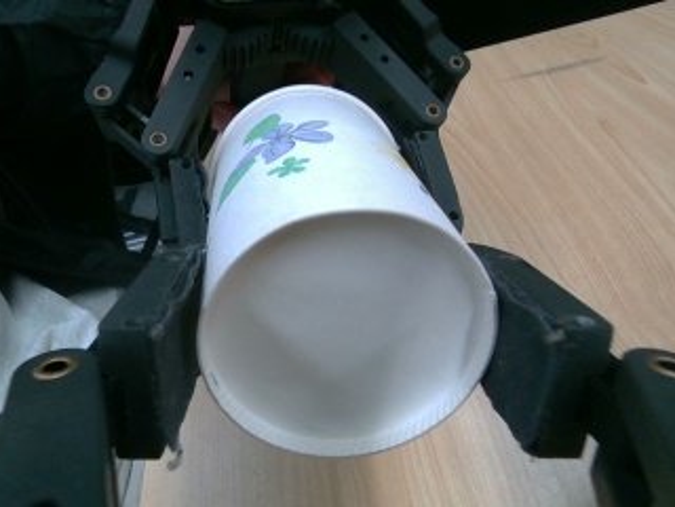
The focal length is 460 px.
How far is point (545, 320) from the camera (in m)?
0.071
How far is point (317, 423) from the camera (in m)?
0.085
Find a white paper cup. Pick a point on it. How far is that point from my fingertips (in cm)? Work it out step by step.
Where the fingertips would meet: pixel (330, 279), depth ≈ 11.2 cm
White paper cup: pixel (349, 303), depth ≈ 7.7 cm
Forward = object depth - fingertip depth = 7.7 - 11.2 = -3.5 cm
Right of the fingertips ≈ 0.0 cm
Down from the fingertips ≈ 0.2 cm
Distance = sqrt(forward^2 + right^2 + down^2) = sqrt((-3.5)^2 + 0.0^2 + 0.2^2) = 3.5 cm
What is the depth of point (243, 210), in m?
0.082
